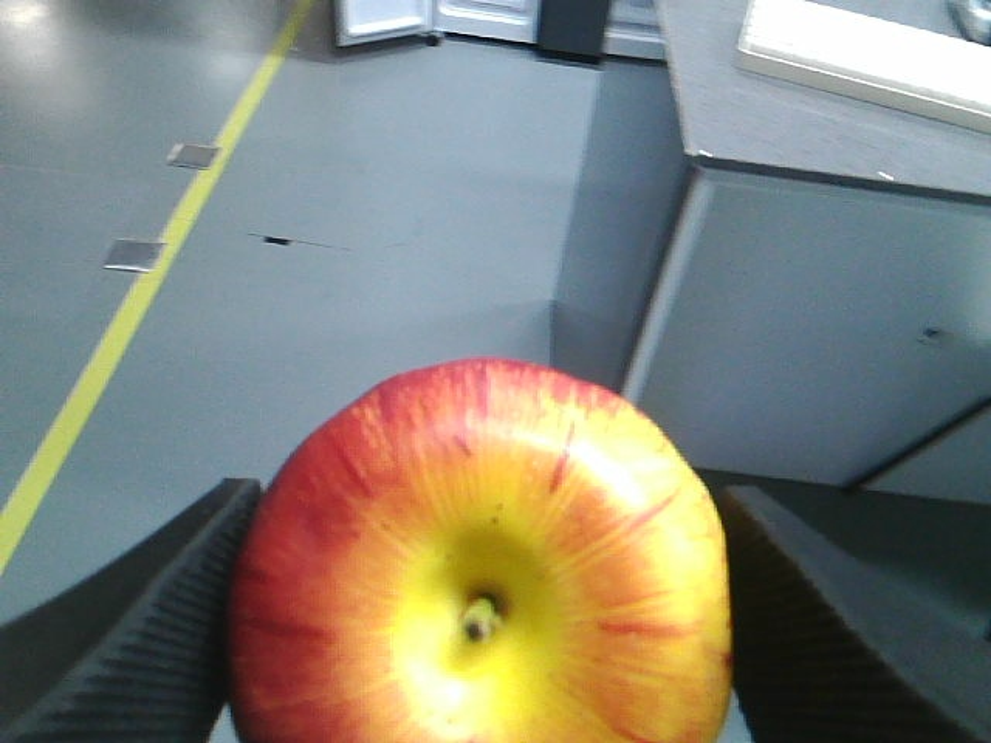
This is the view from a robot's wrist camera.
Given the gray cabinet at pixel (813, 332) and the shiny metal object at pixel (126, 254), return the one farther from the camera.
shiny metal object
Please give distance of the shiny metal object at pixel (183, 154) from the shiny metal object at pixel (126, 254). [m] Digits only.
0.44
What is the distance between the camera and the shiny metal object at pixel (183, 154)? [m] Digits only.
2.20
